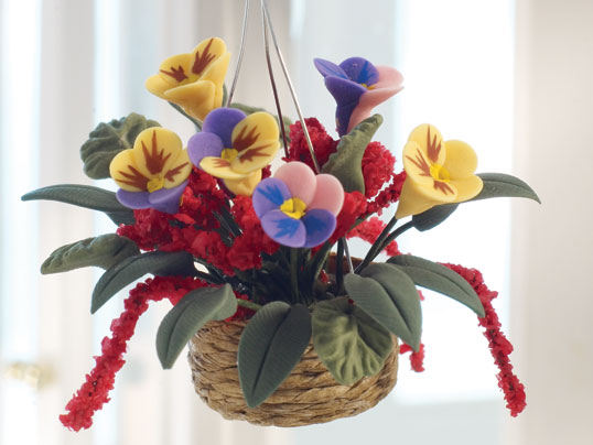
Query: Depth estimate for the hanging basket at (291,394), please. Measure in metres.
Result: Depth: 0.168 metres.
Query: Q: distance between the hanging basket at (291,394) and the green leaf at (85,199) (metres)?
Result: Close to 0.047 metres.
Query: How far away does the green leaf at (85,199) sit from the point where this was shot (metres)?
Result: Close to 0.179 metres.
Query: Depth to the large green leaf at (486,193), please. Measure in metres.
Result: 0.178 metres from the camera.
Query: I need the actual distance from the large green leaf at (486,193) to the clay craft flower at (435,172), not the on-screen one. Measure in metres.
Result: About 0.014 metres.
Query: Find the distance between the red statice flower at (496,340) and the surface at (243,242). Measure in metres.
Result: Estimated: 0.048 metres.
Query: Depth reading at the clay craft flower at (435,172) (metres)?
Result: It's 0.168 metres away.
